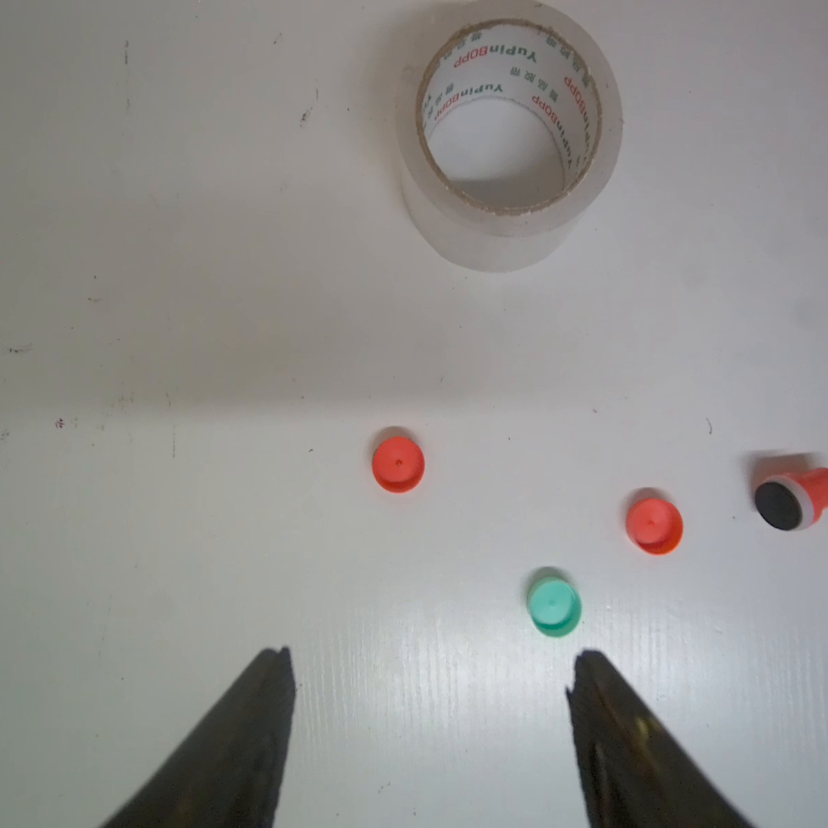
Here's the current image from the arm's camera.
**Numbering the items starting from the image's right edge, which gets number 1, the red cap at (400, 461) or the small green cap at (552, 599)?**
The small green cap.

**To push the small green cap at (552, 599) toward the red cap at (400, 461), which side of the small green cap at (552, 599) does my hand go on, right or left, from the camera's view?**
Right.

